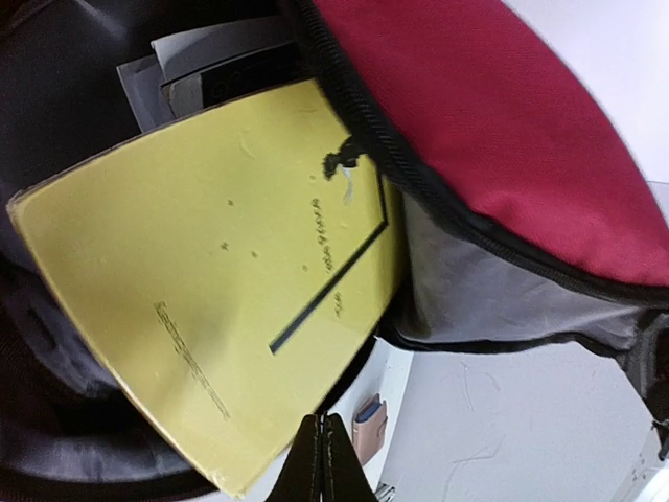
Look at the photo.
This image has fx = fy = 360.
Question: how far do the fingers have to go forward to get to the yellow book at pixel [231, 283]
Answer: 0.04m

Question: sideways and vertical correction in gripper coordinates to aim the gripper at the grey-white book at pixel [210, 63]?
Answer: 0.05m left / 0.10m up

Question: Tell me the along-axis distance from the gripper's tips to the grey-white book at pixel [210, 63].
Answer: 0.10m

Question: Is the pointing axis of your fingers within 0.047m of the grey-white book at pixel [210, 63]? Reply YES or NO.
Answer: NO

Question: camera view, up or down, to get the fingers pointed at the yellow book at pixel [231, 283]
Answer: up

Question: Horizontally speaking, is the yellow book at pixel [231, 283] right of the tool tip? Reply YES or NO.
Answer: NO

